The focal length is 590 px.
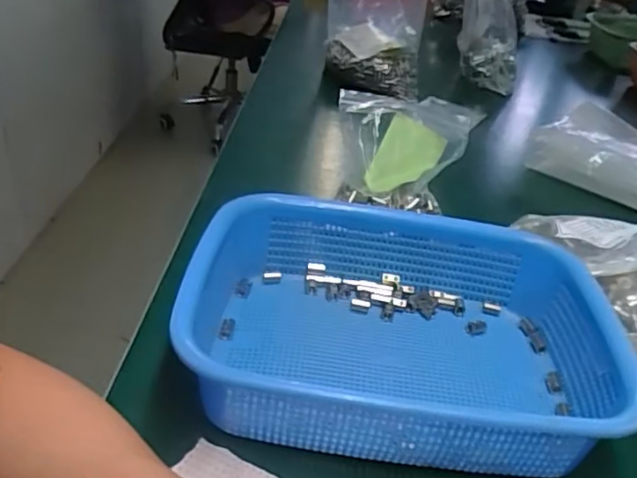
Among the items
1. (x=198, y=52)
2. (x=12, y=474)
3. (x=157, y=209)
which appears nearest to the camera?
(x=12, y=474)

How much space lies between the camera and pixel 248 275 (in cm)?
48.0

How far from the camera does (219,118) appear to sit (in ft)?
8.530

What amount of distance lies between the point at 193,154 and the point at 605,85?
1801 millimetres

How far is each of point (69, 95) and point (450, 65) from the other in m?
1.754

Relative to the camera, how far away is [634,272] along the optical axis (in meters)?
0.518

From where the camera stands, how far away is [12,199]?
8.132ft

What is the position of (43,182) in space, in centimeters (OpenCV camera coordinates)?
(-114.1, -23.4, 249.1)

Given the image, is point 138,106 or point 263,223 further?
point 138,106

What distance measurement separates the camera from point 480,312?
499 mm

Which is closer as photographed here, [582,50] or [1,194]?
[582,50]

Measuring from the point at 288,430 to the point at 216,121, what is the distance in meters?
2.369

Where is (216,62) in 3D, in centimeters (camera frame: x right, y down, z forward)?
(-41.2, -71.4, 241.0)

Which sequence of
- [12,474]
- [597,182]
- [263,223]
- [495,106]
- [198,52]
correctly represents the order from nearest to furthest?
1. [12,474]
2. [263,223]
3. [597,182]
4. [495,106]
5. [198,52]

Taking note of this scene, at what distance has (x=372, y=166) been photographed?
1.985ft

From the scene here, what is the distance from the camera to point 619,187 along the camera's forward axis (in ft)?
2.312

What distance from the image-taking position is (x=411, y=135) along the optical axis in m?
0.618

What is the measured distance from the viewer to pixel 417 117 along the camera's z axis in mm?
624

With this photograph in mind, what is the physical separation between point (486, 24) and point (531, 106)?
0.381 m

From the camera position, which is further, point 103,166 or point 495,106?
point 103,166

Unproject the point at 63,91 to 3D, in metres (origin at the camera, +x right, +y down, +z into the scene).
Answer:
(-1.095, -0.636, 2.576)

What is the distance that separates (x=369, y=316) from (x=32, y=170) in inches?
93.35

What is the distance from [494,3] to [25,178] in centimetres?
211.0
